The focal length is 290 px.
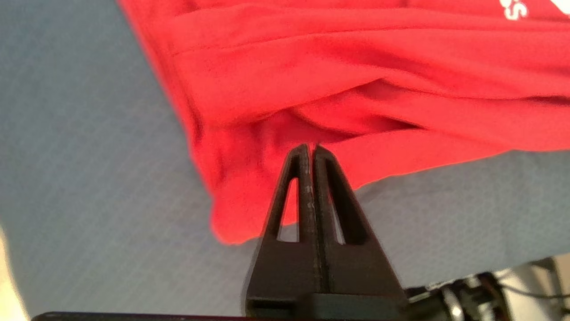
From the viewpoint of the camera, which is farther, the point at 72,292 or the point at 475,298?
the point at 475,298

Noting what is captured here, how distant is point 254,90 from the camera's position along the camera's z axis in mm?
146

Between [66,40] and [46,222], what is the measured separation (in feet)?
0.36

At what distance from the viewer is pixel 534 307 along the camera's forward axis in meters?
0.56

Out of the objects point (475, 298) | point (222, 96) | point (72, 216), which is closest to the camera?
point (222, 96)

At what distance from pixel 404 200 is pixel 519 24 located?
0.406ft

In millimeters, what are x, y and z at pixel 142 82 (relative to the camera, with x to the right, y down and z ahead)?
(-84, -48, 170)

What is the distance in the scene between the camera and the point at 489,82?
0.542ft

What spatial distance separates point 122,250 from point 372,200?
0.539 feet

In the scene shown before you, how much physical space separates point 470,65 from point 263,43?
0.11 meters

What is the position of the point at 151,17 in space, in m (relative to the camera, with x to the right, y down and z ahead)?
(-0.074, -0.081, 0.160)

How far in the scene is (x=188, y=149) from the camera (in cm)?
17.4

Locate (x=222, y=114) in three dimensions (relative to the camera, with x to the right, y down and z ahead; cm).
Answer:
(-3.1, -2.5, 14.8)

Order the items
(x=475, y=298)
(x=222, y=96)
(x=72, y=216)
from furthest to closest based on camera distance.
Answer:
(x=475, y=298) > (x=72, y=216) > (x=222, y=96)

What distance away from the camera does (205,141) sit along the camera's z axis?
0.526 feet

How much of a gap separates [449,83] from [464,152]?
44 millimetres

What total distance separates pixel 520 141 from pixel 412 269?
11.4 cm

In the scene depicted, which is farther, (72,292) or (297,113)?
(72,292)

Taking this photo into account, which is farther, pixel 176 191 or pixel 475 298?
pixel 475 298

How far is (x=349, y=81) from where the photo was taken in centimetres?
14.9

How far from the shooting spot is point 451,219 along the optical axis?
203mm

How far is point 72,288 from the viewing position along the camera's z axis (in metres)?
0.19

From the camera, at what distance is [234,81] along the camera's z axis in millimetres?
146
